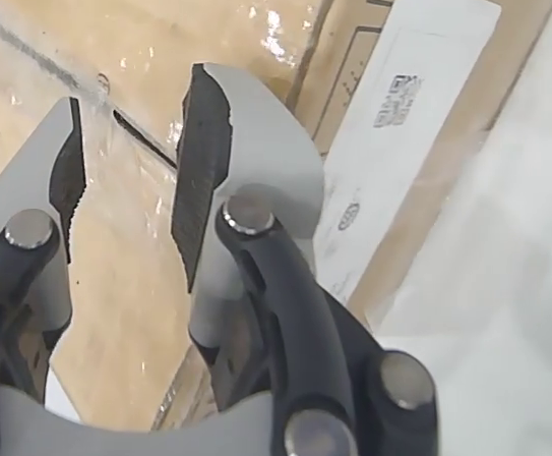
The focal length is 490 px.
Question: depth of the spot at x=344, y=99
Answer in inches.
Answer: Estimated at 5.0 in.

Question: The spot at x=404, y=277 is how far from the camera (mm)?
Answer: Around 279 mm.

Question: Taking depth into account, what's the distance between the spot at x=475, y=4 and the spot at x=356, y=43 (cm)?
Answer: That's roughly 5.7 cm.

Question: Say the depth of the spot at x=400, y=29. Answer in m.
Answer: Close to 0.128 m.

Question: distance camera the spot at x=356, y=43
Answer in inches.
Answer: That's 4.6 in.

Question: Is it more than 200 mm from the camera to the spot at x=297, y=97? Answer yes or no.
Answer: No

